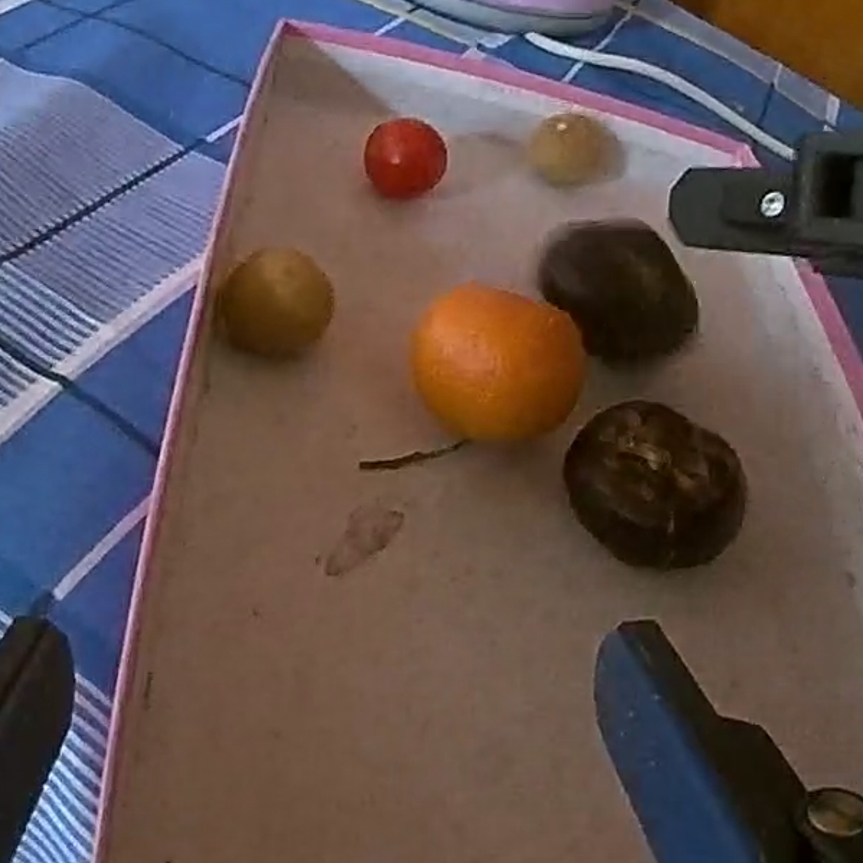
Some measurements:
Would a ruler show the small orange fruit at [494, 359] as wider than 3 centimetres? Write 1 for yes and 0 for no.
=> 1
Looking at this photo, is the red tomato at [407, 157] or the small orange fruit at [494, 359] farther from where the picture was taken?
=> The red tomato
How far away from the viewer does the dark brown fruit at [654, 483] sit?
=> 19.1 centimetres
